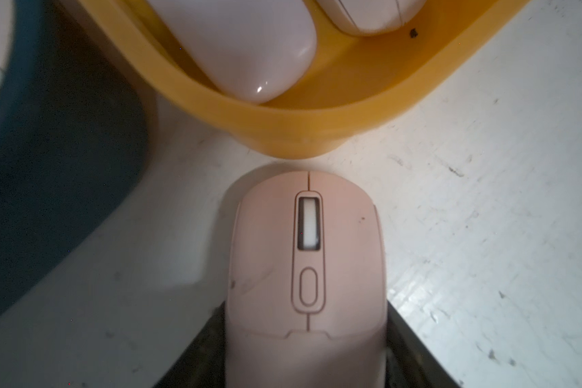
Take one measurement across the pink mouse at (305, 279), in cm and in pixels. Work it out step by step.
Real span: about 5.4 cm
Edges: (228, 279), (385, 279)
Span in pixels = 385 - 228 = 157 px
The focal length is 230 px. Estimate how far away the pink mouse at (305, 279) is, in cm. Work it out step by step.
Distance from the camera = focal length * real span / span in pixels = 230 * 5.4 / 157 = 7.9 cm
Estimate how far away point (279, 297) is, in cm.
7.2
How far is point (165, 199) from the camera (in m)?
0.107
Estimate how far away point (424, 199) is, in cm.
11.5
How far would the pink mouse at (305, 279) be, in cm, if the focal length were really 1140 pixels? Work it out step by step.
Distance from the camera = focal length * real span / span in pixels = 1140 * 5.4 / 157 = 39.2 cm
